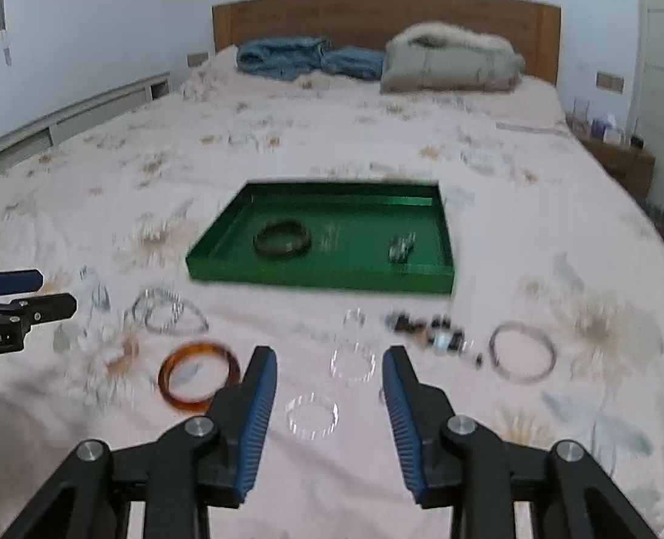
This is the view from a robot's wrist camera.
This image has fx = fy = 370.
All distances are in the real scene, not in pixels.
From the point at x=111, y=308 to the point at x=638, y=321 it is 0.598m.
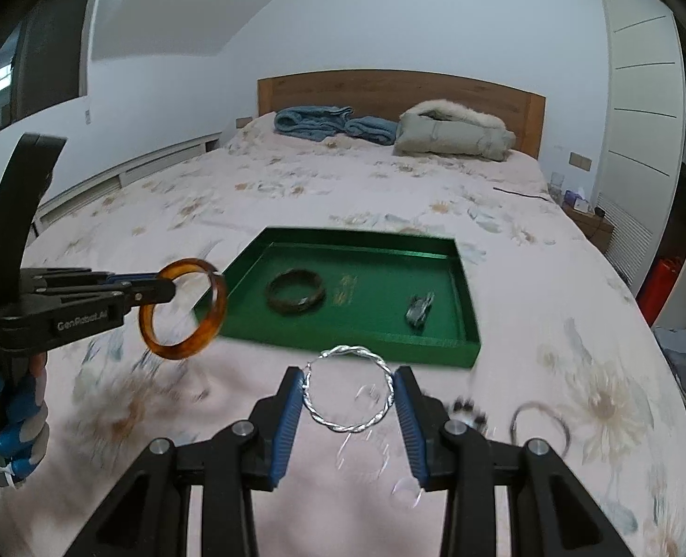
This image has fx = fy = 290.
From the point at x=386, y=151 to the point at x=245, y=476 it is 1.351m.
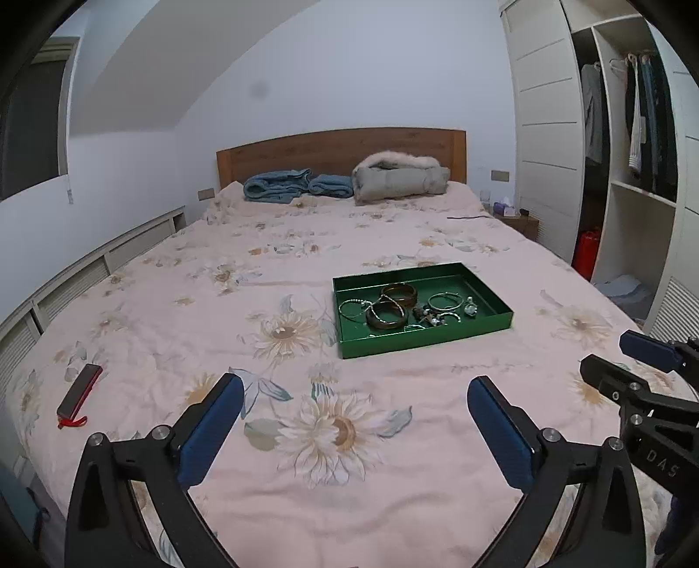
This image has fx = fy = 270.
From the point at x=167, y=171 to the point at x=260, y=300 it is 1.971m.
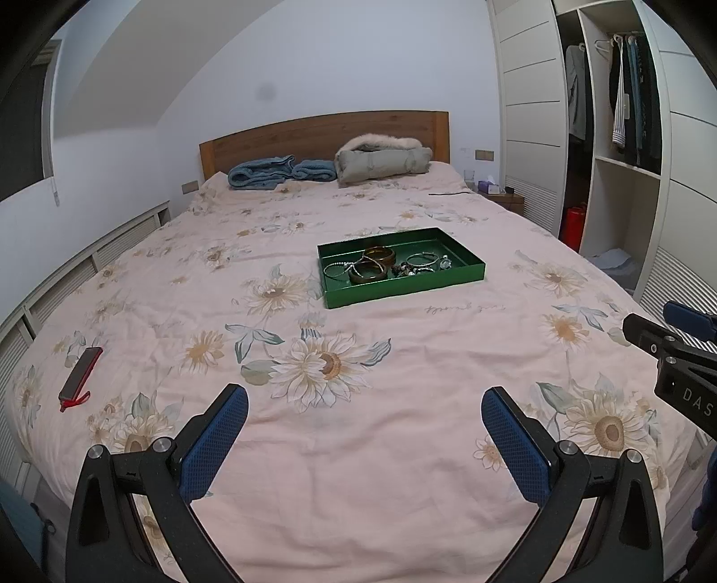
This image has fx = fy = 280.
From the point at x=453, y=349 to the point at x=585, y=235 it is 1.472m.
